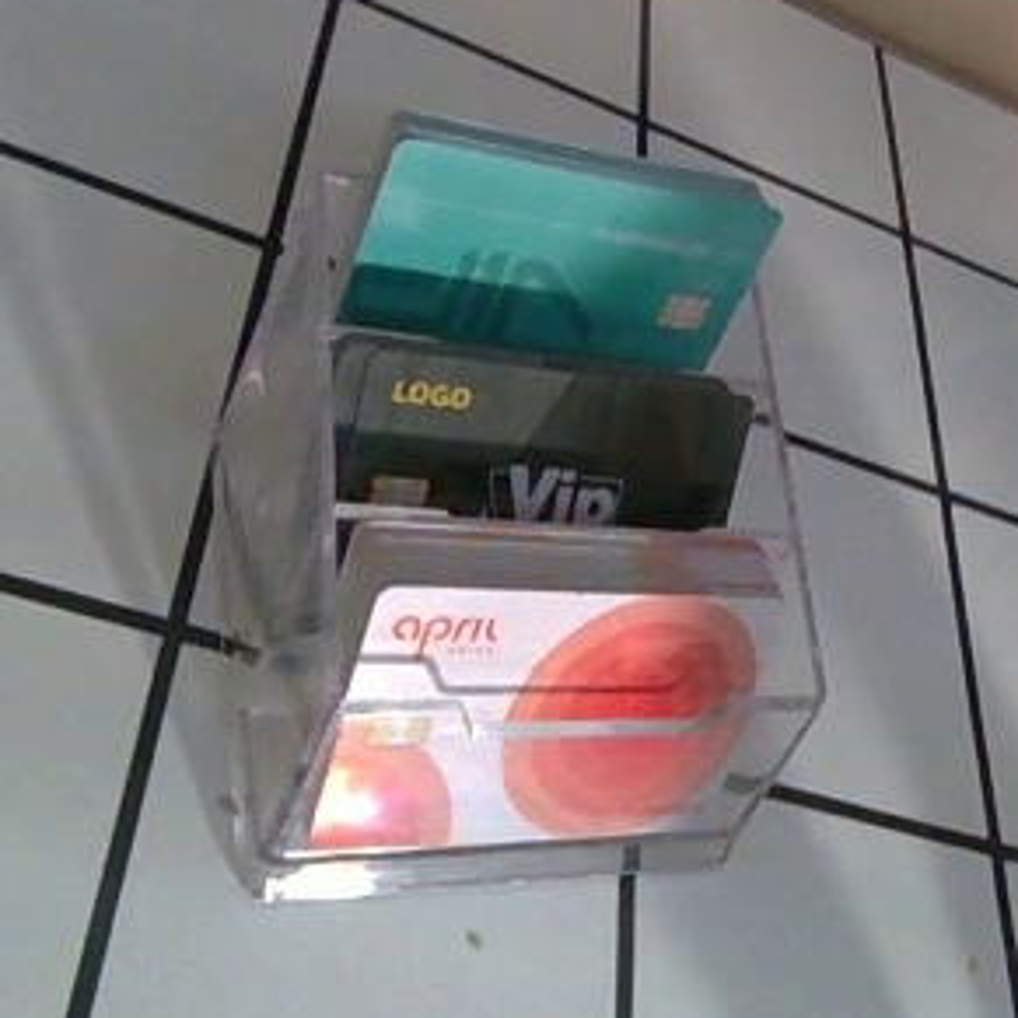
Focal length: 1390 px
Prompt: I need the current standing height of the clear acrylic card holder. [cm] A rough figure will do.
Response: Approx. 6 cm.

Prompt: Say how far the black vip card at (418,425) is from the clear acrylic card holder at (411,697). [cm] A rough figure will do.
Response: Approx. 5 cm.

